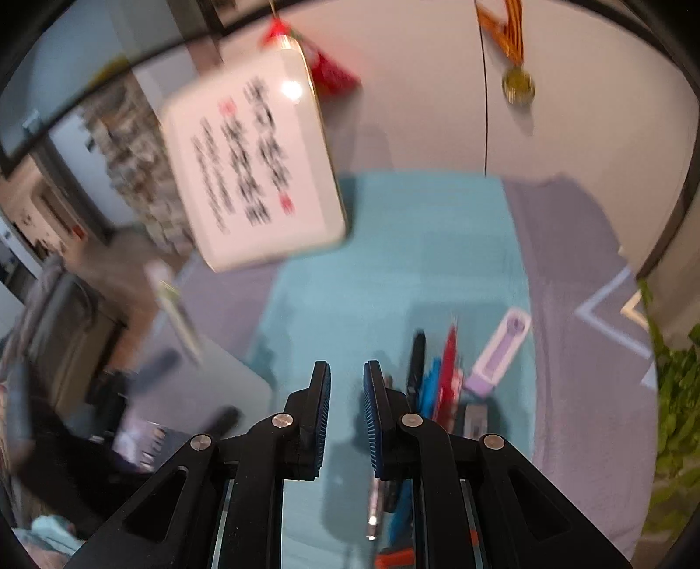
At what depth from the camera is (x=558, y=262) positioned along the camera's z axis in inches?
8.18

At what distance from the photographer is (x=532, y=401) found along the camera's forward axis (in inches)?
6.10

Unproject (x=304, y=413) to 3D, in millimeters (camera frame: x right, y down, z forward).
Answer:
(-15, 39, 85)

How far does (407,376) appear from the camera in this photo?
195mm

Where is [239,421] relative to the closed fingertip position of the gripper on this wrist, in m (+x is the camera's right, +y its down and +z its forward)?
(-0.073, 0.045, 0.028)

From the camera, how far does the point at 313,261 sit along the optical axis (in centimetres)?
28.4

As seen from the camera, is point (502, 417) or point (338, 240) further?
point (338, 240)

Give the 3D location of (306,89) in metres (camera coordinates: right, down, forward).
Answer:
(-0.041, -0.205, 0.203)

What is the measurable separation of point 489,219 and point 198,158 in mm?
336

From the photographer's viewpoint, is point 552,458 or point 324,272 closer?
point 552,458

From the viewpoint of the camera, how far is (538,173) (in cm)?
39.6

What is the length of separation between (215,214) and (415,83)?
1.313 ft

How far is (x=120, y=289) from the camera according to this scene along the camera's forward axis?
1.41 meters

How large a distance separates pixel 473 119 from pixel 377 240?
0.34m

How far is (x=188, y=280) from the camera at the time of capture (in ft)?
1.08

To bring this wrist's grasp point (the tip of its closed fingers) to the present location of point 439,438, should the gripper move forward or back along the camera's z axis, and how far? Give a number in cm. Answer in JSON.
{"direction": "back", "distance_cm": 5.8}

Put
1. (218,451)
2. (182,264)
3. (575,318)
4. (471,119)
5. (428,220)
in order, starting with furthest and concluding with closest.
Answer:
1. (182,264)
2. (471,119)
3. (428,220)
4. (575,318)
5. (218,451)

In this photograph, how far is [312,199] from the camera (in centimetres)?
26.2

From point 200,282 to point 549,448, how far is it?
16.03 inches

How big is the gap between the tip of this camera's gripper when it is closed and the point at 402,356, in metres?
0.09

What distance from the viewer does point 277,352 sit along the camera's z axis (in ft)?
0.77

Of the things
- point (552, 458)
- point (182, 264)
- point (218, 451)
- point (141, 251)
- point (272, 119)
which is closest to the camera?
point (218, 451)

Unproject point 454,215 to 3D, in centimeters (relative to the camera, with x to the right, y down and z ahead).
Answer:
(11.9, -9.4, 27.5)

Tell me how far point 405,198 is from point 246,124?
0.20 meters

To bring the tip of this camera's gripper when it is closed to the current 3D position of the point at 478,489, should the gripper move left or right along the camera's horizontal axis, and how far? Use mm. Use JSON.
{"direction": "right", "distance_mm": 37}

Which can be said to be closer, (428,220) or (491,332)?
(491,332)

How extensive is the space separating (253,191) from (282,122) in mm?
82
